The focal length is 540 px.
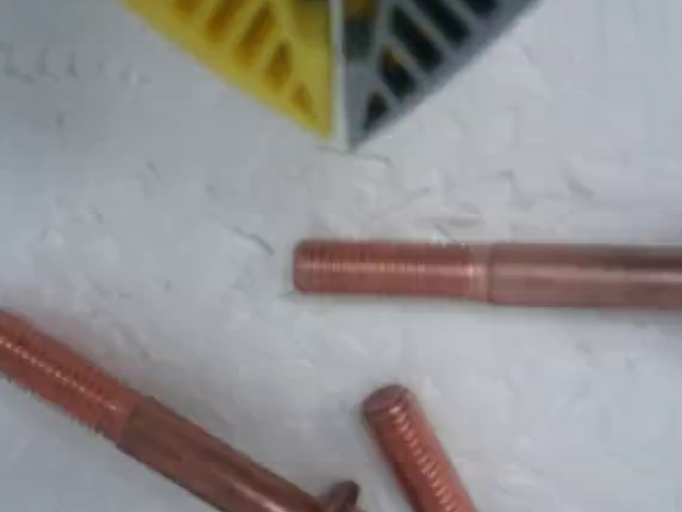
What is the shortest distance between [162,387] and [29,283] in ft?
0.16

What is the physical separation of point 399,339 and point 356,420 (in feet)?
0.08

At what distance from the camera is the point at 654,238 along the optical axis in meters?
0.15

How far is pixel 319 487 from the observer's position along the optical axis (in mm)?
149

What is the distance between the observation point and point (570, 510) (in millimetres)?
146

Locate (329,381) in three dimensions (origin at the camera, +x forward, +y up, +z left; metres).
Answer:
(0.150, -0.035, 0.003)

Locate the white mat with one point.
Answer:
[132, 204]

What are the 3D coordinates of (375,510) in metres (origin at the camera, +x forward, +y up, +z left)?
(0.148, -0.068, -0.009)

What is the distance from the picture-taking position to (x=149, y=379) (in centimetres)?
15.1

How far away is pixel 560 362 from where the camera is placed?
0.485 feet

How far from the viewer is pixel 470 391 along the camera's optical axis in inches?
5.84

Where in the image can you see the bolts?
[500, 273]

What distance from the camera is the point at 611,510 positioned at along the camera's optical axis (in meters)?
0.15

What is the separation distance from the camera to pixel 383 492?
0.488 feet

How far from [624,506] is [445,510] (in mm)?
48
